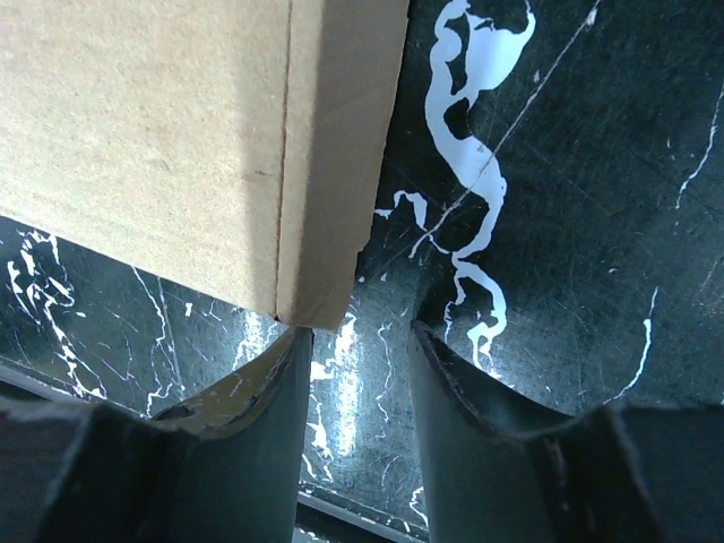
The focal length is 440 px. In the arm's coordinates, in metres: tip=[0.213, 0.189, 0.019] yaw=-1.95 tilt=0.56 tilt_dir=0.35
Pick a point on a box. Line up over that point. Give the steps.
Box: pixel (197, 140)
Where the gripper would land: (373, 317)
Gap right in the image ≈ -0.014 m
Gap up in the image ≈ 0.070 m
Image right, in the arm's axes = (cos(yaw), sin(yaw)) = (cos(-1.95), sin(-1.95)) = (-0.370, -0.929)
Image up, in the arm's axes = (-sin(yaw), cos(yaw)) = (0.929, -0.370)
Move = gap right × image right + gap up × image up = -0.014 × (-0.370, -0.929) + 0.070 × (0.929, -0.370) = (0.070, -0.013) m
Goal = tip + move = (0.213, 0.189) + (0.070, -0.013) = (0.283, 0.176) m
Length of the move = √(0.070² + (-0.013)²) = 0.071 m
Lined up already (within 0.02 m)? 0.071 ≥ 0.02, so no
